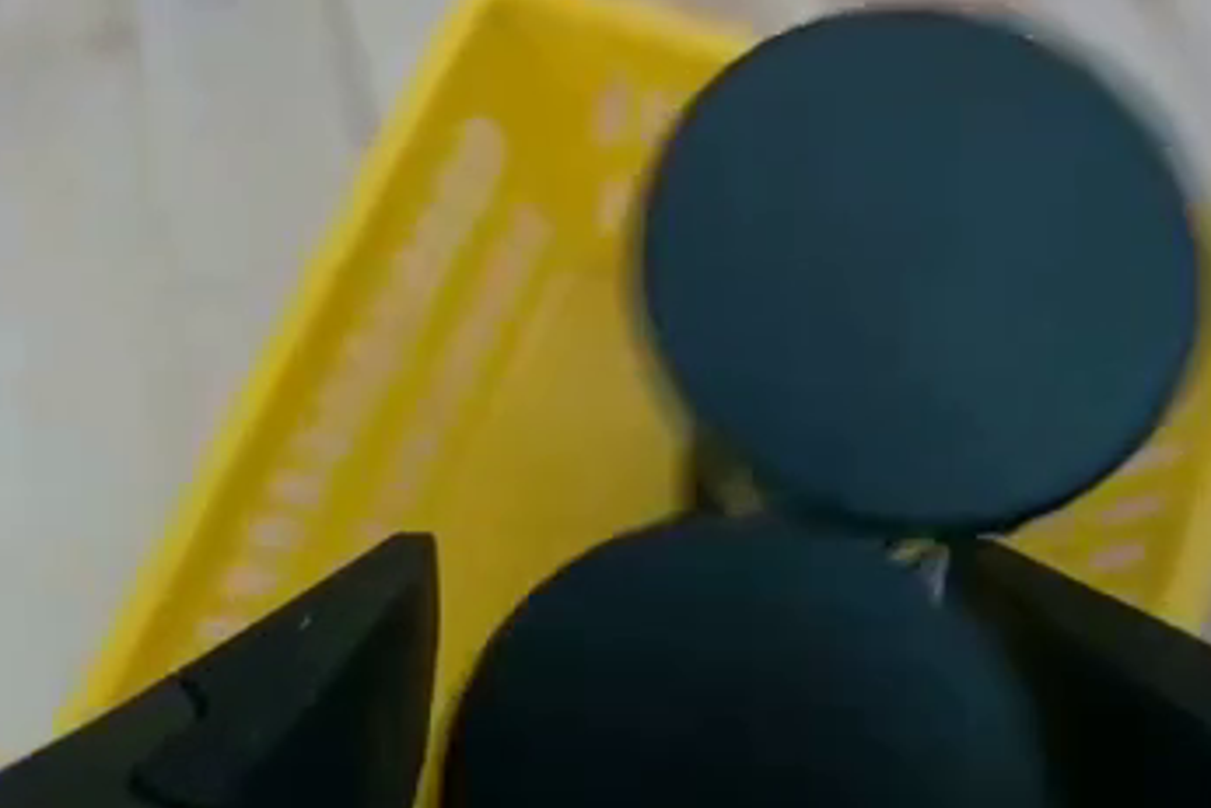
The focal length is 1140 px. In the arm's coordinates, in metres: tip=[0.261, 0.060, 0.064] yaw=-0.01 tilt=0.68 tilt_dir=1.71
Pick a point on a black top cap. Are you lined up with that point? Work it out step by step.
Black top cap: at (922, 246)
Spot straight below the gripper: (694, 580)
Offset right in the picture ≈ 0.020 m
Offset up in the picture ≈ 0.023 m
Picture right, in the arm's axes = (cos(yaw), sin(yaw)) = (cos(-0.01), sin(-0.01)) = (1.000, -0.010)
Picture up, in the arm's axes = (-sin(yaw), cos(yaw)) = (0.010, 1.000)
Move = offset right × picture right + offset up × picture up = 0.020 × (1.000, -0.010) + 0.023 × (0.010, 1.000) = (0.020, 0.023) m
New position = tip + move = (0.261, 0.060) + (0.020, 0.023) = (0.281, 0.083) m
Length of the move = √(0.020² + 0.023²) = 0.030 m
Lined up (within 0.02 m)? 0.030 ≥ 0.02, so no
